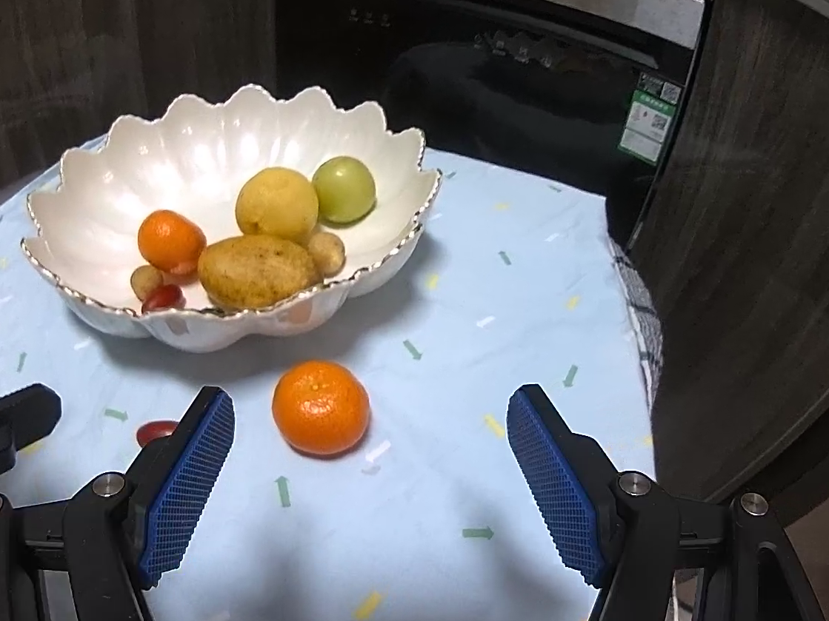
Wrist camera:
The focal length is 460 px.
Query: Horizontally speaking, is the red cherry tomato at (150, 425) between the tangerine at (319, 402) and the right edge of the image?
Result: no
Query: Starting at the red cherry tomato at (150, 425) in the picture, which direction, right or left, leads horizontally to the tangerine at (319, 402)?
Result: right
